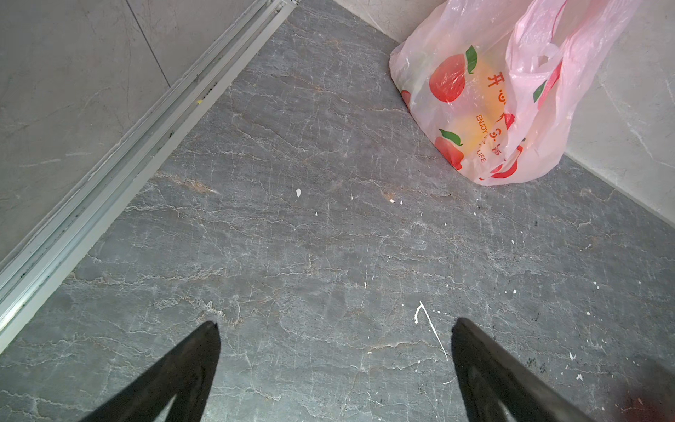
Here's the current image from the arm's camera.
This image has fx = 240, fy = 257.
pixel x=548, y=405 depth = 5cm.
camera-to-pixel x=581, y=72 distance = 23cm.
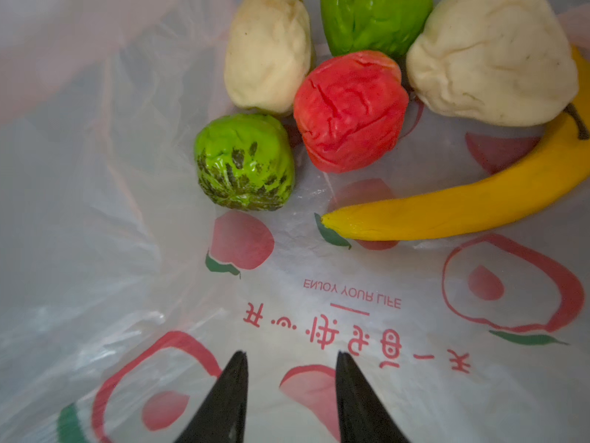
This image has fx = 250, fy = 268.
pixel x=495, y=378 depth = 16cm.
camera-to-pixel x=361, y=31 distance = 15cm.
